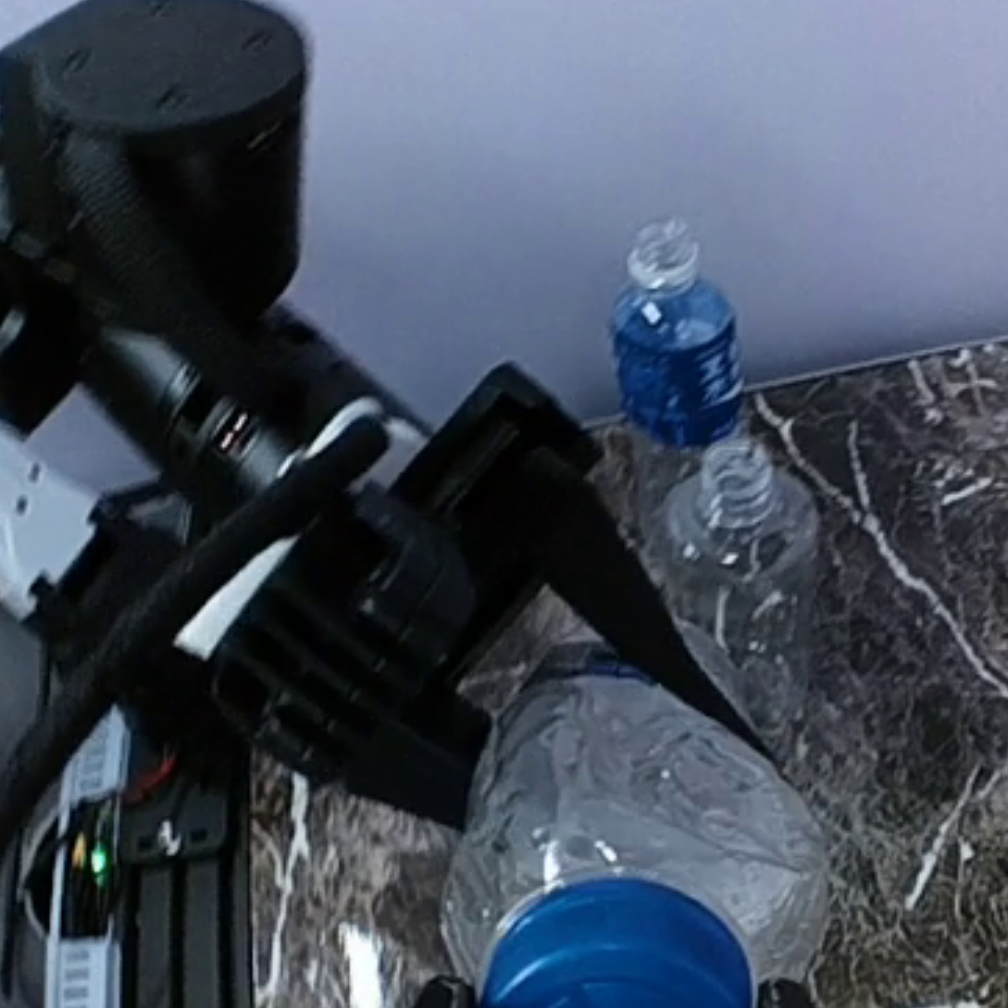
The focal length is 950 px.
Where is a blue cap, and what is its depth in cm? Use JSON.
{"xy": [617, 1003], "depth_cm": 8.4}
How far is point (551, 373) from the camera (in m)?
0.662
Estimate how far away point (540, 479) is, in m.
0.192
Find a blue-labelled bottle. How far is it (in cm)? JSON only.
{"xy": [678, 370], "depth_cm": 45.3}
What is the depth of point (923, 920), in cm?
40.4
